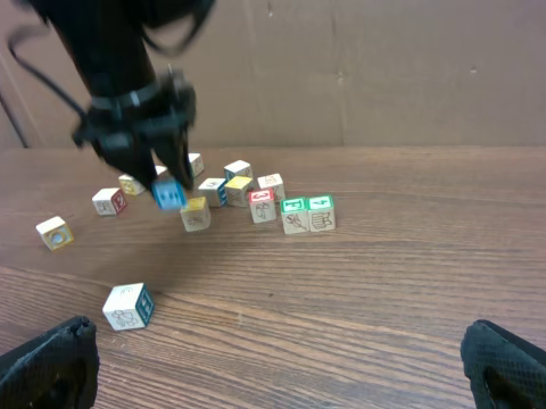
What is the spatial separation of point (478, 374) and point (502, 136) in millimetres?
555

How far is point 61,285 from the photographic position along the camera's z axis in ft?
1.40

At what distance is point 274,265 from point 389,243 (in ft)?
0.41

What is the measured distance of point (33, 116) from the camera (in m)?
0.91

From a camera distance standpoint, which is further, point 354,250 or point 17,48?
point 17,48

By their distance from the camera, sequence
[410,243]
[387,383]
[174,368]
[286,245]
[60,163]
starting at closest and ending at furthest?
1. [387,383]
2. [174,368]
3. [410,243]
4. [286,245]
5. [60,163]

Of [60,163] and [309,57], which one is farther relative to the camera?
[60,163]

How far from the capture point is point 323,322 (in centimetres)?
31.6

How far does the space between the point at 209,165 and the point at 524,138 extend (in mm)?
502

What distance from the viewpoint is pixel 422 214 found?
1.395 feet

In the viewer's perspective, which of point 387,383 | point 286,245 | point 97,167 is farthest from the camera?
point 97,167

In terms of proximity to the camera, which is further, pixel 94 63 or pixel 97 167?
pixel 97 167

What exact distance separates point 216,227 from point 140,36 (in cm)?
24.6

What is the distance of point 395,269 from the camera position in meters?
0.35

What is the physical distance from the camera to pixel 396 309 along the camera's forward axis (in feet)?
1.03

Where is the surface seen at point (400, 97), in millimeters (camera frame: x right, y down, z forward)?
(198, -166, 561)

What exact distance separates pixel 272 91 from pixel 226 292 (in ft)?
1.28

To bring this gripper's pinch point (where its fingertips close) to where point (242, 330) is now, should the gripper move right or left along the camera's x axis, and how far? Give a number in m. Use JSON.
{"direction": "left", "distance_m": 0.030}

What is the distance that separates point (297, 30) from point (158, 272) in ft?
1.35

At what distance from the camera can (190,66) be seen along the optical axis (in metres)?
0.67

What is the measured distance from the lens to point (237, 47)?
619mm

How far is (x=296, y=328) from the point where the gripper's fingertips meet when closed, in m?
0.23

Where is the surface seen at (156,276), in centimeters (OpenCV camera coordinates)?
(-12.7, 7.9, 41.0)

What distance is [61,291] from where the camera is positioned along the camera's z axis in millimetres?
417

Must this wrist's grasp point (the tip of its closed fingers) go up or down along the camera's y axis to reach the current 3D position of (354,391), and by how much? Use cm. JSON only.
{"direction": "down", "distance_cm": 9.8}

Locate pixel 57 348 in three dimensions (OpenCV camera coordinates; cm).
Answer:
(-4.6, 3.1, 8.1)

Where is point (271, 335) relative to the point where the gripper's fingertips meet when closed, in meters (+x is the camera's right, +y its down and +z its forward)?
(-0.005, 0.077, 0.220)
